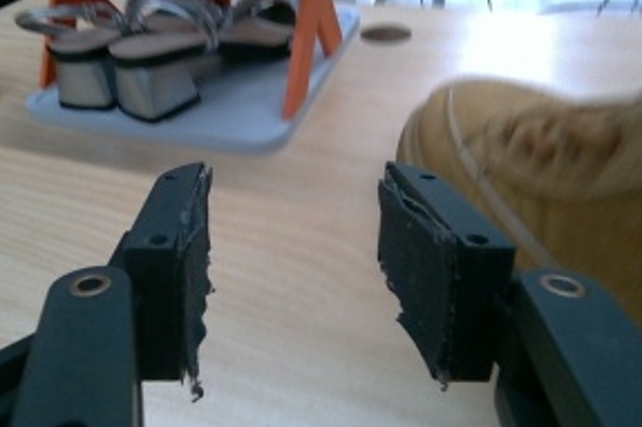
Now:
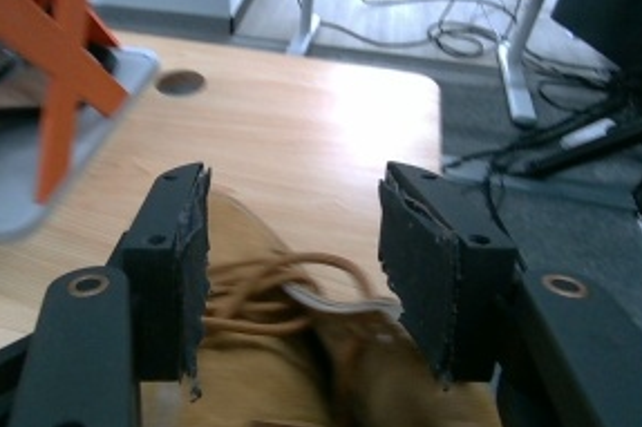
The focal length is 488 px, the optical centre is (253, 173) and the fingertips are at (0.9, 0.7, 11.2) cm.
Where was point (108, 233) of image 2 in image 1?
[347, 149]
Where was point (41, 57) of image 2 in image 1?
out of view
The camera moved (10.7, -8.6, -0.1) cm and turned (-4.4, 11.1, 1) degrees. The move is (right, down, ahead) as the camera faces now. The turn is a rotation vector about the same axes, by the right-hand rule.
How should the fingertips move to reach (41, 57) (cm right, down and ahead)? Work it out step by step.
Match in image 1: out of view, so can't triangulate
Depth ~ 31.3 cm
Right of the camera = (x - centre x) * depth / focal length = (41 - 253) * 31.3 / 488 = -13.6 cm
Down from the camera = (y - centre y) * depth / focal length = (57 - 173) * 31.3 / 488 = -7.4 cm
Offset = (right, down, depth) - fingertips = (-13.6, -7.4, 31.3) - (0.9, 0.7, 11.2) = (-14.5, -8.1, 20.1) cm
Between the fingers? no
